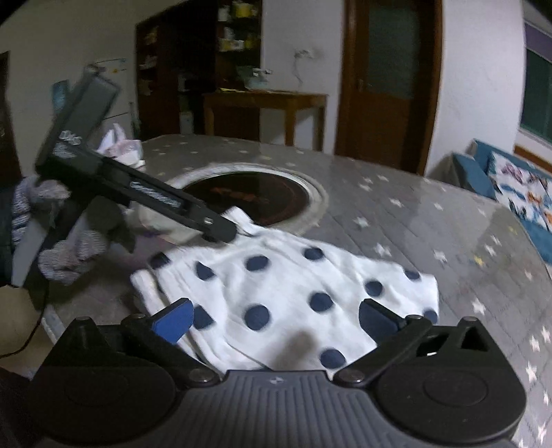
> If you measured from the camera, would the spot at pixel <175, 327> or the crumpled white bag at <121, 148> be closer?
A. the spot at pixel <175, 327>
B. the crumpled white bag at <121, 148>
A. the spot at pixel <175, 327>
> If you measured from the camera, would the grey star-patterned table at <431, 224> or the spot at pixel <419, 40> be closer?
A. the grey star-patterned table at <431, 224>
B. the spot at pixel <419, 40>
A. the grey star-patterned table at <431, 224>
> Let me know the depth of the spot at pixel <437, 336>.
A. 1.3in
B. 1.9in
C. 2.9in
C. 2.9in
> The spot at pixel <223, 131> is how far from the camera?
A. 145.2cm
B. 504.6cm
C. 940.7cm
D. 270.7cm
D. 270.7cm
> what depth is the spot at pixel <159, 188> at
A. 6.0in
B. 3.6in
A. 6.0in
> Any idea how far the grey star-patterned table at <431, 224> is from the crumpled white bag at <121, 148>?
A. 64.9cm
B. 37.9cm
A. 64.9cm
